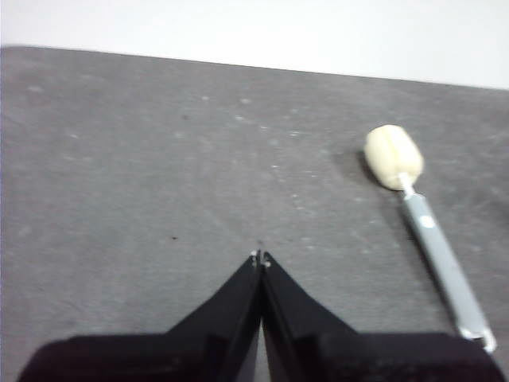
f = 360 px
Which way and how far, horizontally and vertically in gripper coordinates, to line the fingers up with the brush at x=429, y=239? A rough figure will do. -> To center the brush at x=429, y=239 on the tool axis, the gripper moves 15 centimeters right and 8 centimeters down.
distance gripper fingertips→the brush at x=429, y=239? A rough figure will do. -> Measured from the fingertips, the brush at x=429, y=239 is 24 centimeters away.
